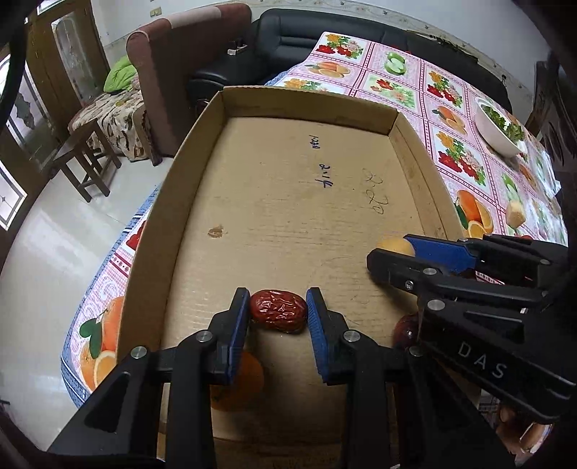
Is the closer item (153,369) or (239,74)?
(153,369)

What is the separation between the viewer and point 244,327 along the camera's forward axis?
3.78 inches

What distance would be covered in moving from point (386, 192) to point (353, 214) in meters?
0.05

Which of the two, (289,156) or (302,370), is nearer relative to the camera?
(302,370)

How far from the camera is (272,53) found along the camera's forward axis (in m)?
1.07

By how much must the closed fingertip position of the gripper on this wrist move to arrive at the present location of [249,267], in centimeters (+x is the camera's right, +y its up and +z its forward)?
(-1.8, 1.5, 1.0)

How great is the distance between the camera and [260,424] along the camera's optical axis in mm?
93

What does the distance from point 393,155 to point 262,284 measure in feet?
0.64

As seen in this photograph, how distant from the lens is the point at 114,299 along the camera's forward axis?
0.13 m

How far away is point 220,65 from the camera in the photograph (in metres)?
0.96

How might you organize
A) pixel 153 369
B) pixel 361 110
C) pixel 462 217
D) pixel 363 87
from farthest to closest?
pixel 363 87 > pixel 361 110 > pixel 462 217 > pixel 153 369

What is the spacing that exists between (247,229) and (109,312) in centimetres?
12.4

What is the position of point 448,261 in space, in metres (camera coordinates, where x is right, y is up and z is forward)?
(0.106, -0.015, 0.108)

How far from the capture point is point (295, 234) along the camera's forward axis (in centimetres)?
15.3

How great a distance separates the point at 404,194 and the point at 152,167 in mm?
1578

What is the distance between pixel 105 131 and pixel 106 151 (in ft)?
0.56

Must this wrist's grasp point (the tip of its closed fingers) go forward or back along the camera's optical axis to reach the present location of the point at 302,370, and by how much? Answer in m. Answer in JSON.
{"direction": "back", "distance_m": 0.021}

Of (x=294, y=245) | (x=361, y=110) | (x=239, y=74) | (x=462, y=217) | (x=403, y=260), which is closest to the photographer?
(x=403, y=260)

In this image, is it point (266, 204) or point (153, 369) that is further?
point (266, 204)

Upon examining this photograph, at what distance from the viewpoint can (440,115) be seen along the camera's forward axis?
0.894 feet

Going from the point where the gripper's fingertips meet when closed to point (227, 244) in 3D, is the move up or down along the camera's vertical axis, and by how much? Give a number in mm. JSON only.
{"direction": "up", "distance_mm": 30}

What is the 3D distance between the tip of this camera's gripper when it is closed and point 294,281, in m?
0.01

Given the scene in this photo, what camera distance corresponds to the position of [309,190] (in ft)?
0.57

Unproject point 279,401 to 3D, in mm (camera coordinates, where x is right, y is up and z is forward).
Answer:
(1, -93, 101)

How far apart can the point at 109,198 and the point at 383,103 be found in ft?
5.39

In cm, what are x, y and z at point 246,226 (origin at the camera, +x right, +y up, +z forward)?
(-2.2, 0.7, 15.6)

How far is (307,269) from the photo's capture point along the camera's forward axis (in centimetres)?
14.0
